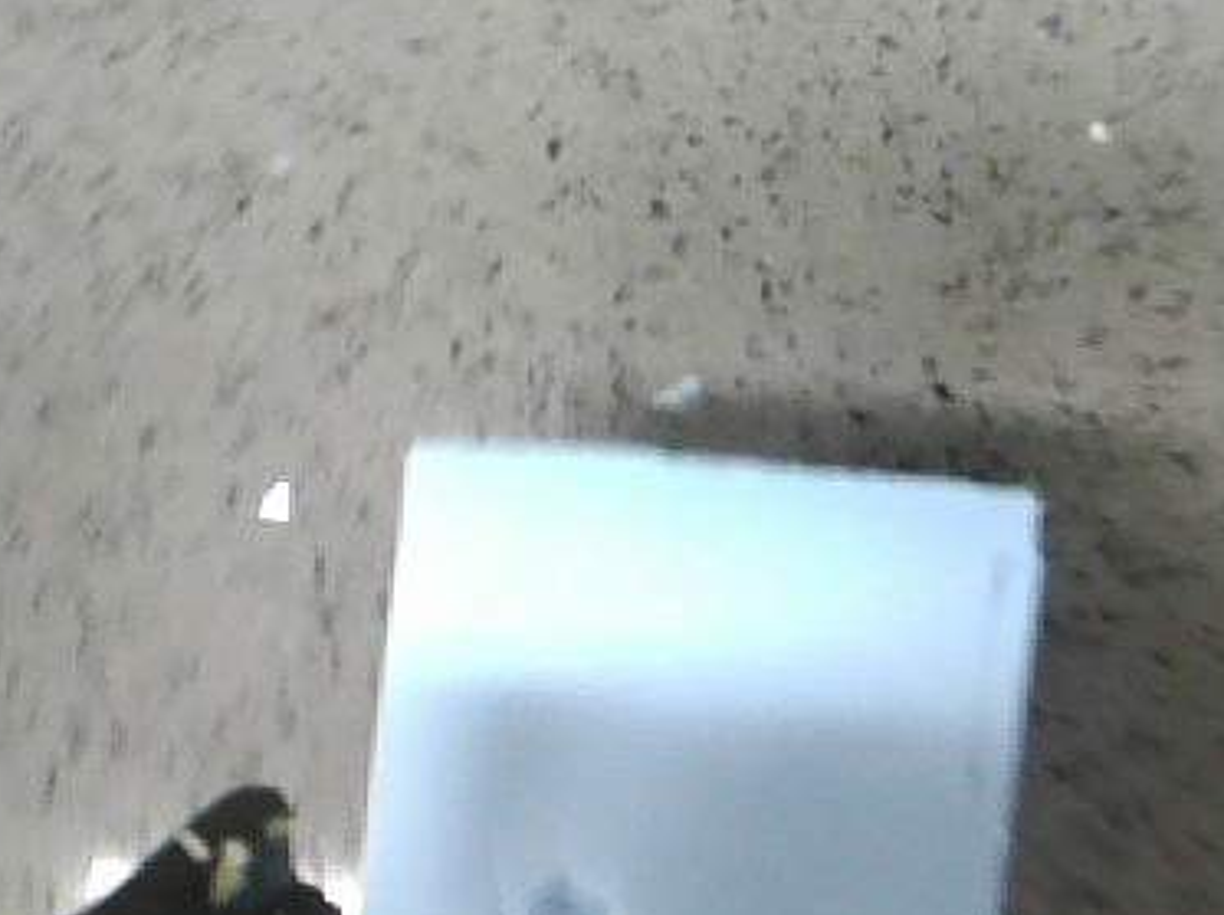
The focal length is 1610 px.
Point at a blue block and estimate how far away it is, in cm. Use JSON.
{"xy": [703, 700], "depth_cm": 14.6}
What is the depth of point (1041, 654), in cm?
20.4
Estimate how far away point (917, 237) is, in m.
0.211
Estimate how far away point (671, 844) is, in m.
0.145
